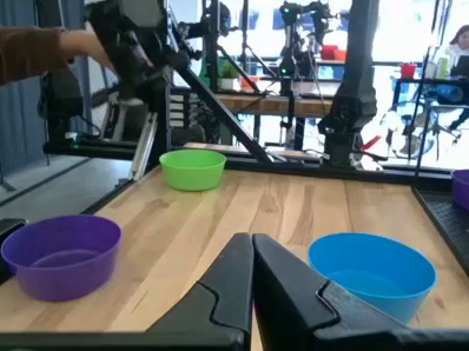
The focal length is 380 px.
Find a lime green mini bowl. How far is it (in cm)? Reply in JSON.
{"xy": [203, 178], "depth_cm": 65.8}
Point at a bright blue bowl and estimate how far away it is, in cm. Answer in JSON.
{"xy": [375, 266], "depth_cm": 42.1}
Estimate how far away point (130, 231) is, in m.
0.521
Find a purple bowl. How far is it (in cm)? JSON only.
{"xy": [58, 253], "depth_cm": 44.9}
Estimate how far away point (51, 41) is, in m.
0.532
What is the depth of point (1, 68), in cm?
52.8
